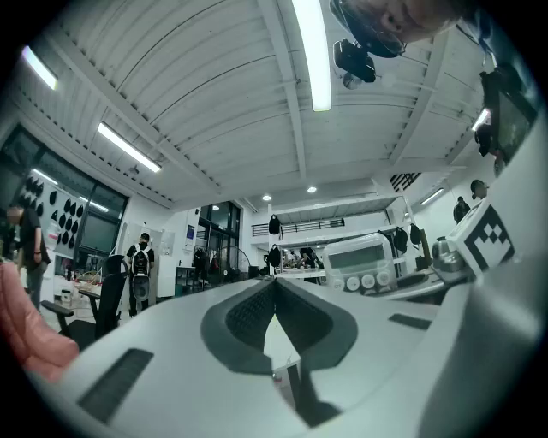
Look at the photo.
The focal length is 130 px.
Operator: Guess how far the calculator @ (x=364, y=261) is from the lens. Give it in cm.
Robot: 14.2 cm.
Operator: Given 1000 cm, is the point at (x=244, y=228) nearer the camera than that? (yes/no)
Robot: Yes.
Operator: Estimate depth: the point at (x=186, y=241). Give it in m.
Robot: 3.681 m.
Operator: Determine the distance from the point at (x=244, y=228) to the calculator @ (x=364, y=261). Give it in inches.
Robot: 303.0 in.
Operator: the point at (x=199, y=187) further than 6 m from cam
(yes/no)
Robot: No.
